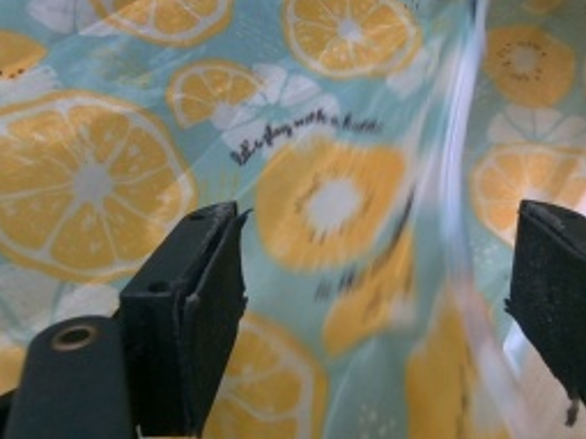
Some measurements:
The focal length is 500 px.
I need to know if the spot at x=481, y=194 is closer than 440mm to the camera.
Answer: Yes
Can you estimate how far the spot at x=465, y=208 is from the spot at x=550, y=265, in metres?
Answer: ~0.103m
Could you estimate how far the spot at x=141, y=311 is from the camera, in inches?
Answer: That's 2.8in.
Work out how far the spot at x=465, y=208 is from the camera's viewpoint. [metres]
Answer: Roughly 0.183m.
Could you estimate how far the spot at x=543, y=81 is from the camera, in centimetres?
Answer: The spot at x=543, y=81 sits about 20.7cm away.
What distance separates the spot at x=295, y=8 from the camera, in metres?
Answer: The camera is 0.188m from the spot at x=295, y=8.
